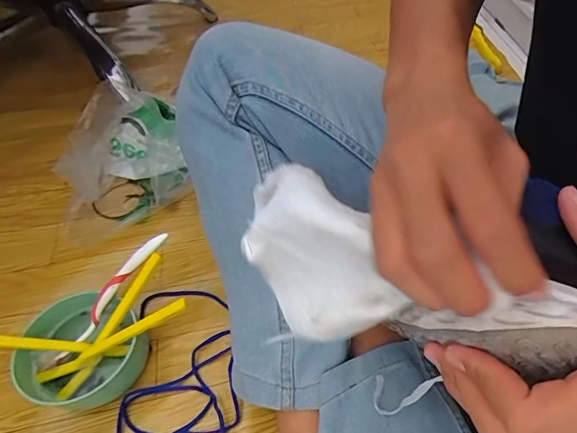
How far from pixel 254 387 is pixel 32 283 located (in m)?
0.332

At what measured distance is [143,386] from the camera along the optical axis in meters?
0.452

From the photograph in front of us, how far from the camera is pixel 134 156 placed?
616mm

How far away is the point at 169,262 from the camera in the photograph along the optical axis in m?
0.542

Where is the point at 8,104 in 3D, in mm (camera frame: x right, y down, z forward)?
(-448, -183, 750)

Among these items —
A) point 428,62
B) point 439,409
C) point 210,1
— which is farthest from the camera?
point 210,1

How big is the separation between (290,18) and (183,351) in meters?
0.724

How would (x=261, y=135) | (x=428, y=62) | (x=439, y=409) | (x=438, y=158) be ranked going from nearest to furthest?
(x=438, y=158) → (x=428, y=62) → (x=439, y=409) → (x=261, y=135)

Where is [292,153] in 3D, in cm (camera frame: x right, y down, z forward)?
(0.6, -5.7, 37.2)

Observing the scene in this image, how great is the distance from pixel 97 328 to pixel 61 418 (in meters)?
0.093

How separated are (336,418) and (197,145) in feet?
0.882

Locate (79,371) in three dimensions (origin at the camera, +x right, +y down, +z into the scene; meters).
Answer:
(-0.206, 0.157, 0.444)

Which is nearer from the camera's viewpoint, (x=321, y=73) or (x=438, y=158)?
(x=438, y=158)

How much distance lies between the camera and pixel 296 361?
1.146ft

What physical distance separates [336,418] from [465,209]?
0.250m

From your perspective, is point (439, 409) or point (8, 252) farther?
point (8, 252)

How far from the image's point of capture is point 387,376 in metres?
0.339

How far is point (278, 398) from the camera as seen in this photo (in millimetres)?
353

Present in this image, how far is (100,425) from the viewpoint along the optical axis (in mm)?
435

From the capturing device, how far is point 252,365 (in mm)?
369

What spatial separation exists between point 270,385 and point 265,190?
7.60 inches

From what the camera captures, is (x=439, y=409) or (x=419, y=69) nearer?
(x=419, y=69)

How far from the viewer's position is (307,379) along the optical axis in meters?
0.349
